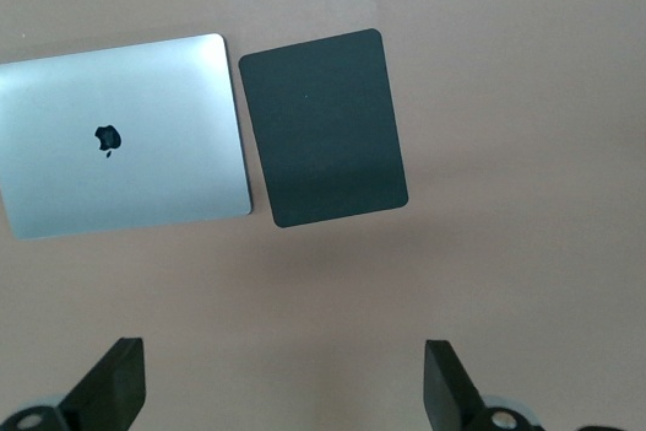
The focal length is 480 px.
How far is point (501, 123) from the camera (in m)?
0.535
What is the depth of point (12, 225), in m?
0.586
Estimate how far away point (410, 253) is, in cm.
57.5
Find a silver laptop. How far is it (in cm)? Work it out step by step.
Position in the image: (119, 138)
Endpoints: (97, 50), (123, 228)
Apparent span = √((123 - 97)² + (228 - 50)²) = 180 px
Actual span ≈ 21.0 cm
Depth = focal length × actual span / apparent span = 480 × 21.0 / 180 = 56.0 cm
